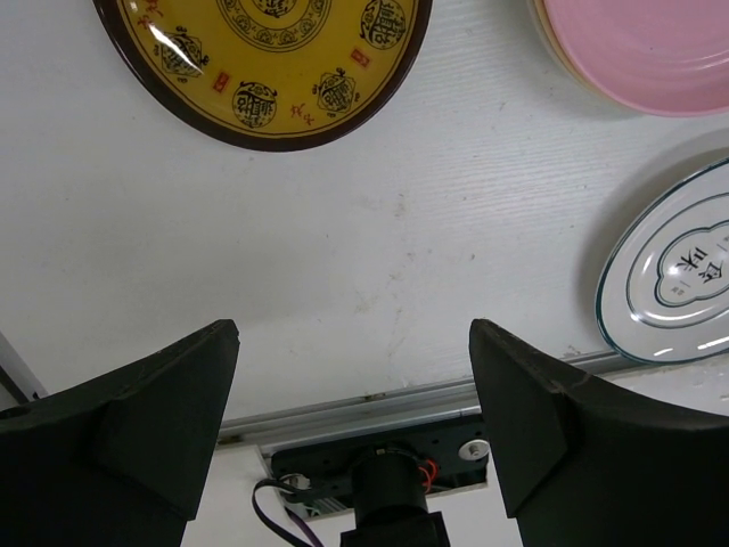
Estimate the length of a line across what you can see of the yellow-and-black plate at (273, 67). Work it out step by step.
Real size: about 12.9 cm
Opposite edges: (136, 75), (406, 75)
Size in pixels = 406 - 136 = 270 px
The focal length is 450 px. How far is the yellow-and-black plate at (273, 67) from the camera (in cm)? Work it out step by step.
Depth = focal length * real size / size in pixels = 450 * 12.9 / 270 = 21.5 cm
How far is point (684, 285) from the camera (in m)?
0.34
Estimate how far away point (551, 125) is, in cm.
26.5
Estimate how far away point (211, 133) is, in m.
0.23
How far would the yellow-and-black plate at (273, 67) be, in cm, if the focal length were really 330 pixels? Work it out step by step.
Depth = focal length * real size / size in pixels = 330 * 12.9 / 270 = 15.8 cm
